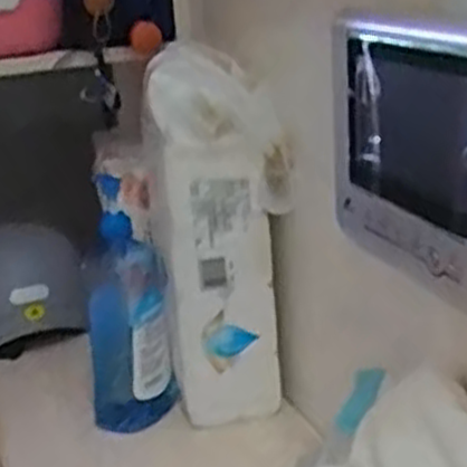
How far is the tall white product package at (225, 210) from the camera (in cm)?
95.0
